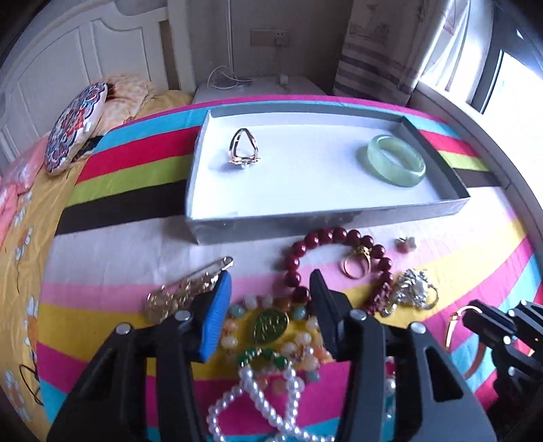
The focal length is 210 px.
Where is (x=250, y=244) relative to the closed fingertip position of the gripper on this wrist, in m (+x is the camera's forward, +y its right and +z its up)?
(0.025, -0.014, 0.019)

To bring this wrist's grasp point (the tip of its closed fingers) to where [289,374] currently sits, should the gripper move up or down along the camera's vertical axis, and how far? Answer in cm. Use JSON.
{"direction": "down", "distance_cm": 4.9}

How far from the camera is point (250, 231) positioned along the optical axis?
0.144 m

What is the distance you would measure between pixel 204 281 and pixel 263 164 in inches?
5.04

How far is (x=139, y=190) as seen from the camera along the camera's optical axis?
18.9cm

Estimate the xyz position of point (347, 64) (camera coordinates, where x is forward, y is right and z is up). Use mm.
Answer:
(575, 290, 598)

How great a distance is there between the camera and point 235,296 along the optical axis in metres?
0.134

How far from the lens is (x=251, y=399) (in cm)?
9.3

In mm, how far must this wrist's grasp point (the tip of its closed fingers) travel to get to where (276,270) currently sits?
15

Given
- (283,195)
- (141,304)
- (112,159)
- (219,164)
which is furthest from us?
(112,159)

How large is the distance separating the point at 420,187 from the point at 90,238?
367 millimetres

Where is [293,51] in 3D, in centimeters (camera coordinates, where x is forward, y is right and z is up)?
(72.4, 10.9, 80.2)

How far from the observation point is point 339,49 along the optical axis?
28.45 inches

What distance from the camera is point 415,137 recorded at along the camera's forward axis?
0.234 meters

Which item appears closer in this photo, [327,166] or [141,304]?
[141,304]

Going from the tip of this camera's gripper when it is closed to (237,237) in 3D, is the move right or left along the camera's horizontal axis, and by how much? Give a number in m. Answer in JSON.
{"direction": "left", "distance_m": 0.024}

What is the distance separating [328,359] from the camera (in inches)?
4.28

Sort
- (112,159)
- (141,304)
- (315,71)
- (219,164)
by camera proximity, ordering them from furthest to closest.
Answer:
(315,71) > (112,159) > (219,164) > (141,304)

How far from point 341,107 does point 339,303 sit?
258mm

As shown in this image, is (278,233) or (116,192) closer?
(278,233)

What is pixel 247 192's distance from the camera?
0.182 m

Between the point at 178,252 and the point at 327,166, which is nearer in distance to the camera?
the point at 178,252

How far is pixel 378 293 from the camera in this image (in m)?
0.129

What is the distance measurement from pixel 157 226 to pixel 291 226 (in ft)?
0.376

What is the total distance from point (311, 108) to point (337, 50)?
89.9cm

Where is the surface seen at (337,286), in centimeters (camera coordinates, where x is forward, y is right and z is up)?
(13.8, 4.7, -4.4)

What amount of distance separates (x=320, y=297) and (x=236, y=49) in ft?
3.302
